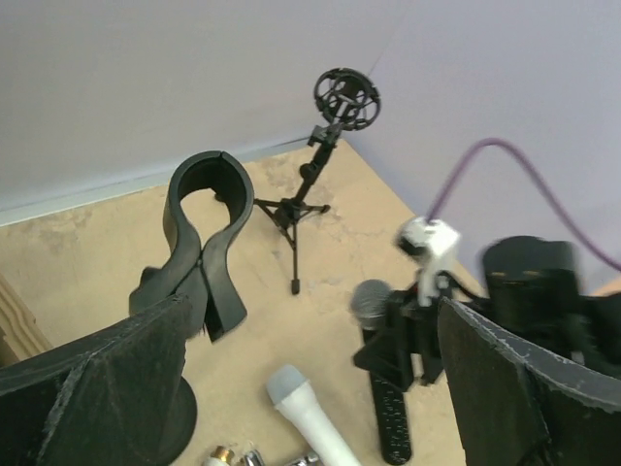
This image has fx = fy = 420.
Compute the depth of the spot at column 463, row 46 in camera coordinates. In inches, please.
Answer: Roughly 27.6 in
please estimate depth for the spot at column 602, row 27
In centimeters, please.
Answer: Roughly 56.2 cm
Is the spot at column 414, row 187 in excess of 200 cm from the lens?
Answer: No
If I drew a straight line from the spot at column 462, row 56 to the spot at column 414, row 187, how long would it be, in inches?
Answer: Roughly 10.3 in
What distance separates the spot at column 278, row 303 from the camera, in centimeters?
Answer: Roughly 58.7 cm
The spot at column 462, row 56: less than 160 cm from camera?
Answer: Yes
